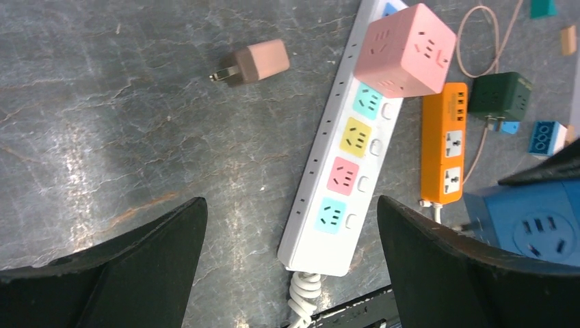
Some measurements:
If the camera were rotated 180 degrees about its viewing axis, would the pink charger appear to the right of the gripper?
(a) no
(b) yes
a
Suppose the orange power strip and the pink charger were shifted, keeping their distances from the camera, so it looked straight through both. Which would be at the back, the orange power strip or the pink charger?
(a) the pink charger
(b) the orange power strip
b
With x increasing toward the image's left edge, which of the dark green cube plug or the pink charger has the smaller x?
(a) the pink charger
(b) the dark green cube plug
b
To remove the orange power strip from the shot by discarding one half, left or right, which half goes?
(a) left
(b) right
b
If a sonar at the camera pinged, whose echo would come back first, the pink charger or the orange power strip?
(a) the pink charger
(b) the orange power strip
a
